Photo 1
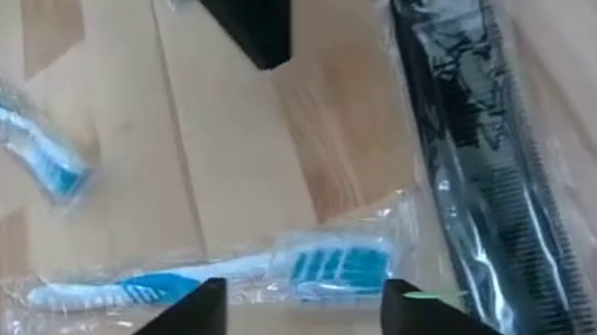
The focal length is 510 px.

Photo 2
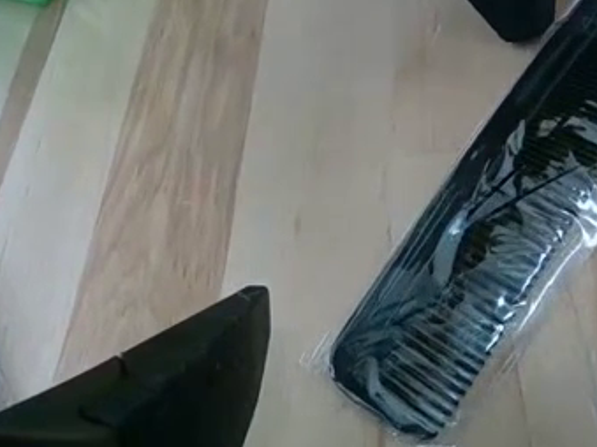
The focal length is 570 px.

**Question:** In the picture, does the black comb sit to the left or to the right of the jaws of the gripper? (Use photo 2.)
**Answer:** right

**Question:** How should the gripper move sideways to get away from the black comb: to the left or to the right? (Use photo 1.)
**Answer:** left

